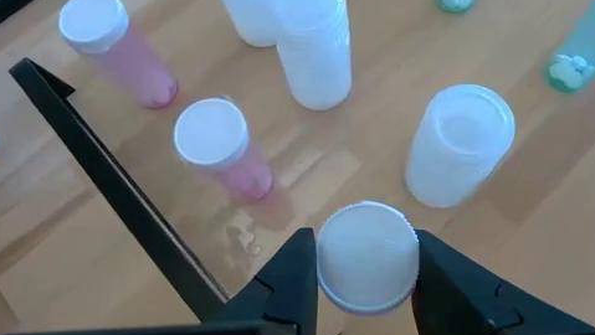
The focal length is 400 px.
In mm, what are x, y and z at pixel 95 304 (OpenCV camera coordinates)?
(-167, 114, 341)

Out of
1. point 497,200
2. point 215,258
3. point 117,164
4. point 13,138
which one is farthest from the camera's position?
point 13,138

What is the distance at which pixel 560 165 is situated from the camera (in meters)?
0.327

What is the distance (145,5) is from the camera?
17.39 inches

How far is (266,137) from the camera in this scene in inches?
8.37

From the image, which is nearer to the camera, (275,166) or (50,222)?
(275,166)

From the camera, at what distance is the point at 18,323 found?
13.58 inches

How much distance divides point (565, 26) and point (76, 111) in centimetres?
27.5

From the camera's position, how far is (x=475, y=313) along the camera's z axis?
0.199ft

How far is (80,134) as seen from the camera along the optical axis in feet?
0.622

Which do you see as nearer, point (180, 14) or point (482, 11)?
point (482, 11)

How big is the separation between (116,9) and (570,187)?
13.73 inches

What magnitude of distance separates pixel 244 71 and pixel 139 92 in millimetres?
55

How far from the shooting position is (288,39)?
16.8 centimetres

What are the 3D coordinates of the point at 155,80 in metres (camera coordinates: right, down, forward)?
(-0.072, -0.044, 0.212)

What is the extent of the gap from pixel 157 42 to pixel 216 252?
130mm

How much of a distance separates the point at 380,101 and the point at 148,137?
4.94 inches

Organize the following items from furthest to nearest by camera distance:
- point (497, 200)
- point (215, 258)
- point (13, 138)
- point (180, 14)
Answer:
point (13, 138) → point (497, 200) → point (180, 14) → point (215, 258)

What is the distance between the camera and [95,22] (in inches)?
6.84

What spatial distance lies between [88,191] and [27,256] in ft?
0.240

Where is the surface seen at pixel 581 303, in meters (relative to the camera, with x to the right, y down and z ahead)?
(0.221, 0.106, 0.290)

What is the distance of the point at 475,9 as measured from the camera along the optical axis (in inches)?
8.74

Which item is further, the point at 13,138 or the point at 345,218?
the point at 13,138
